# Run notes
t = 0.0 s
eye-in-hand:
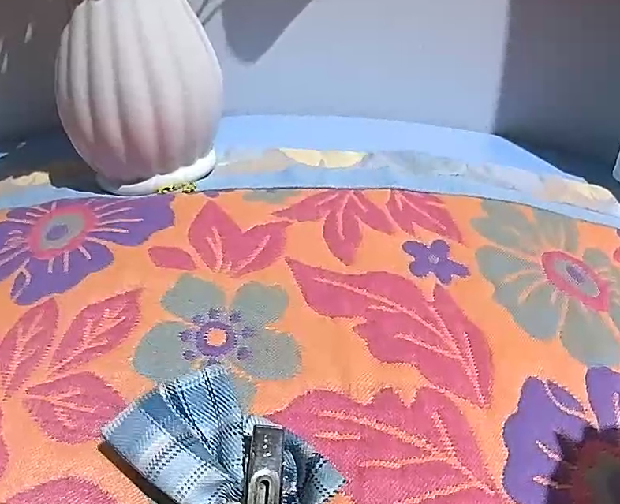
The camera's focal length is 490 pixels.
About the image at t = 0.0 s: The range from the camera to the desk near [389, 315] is 179 millimetres.
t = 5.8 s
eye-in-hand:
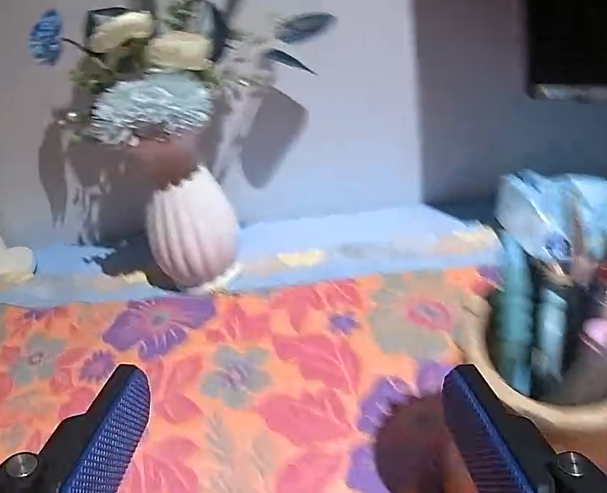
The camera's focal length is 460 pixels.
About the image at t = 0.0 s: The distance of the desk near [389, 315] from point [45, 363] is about 128 millimetres.
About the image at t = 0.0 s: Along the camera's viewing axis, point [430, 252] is 212 millimetres out.
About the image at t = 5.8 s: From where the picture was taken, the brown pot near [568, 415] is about 144 millimetres away.
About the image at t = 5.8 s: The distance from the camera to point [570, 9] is 305 millimetres.
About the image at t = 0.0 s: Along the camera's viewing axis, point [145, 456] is 115 millimetres out.
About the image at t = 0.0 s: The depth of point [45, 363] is 154 millimetres.
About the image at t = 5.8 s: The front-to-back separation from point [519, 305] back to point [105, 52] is 177 millimetres.
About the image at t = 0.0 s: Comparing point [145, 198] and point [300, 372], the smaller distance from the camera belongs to point [300, 372].
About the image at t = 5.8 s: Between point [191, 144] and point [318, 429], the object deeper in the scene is point [191, 144].
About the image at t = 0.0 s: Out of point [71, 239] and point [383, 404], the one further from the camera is point [71, 239].
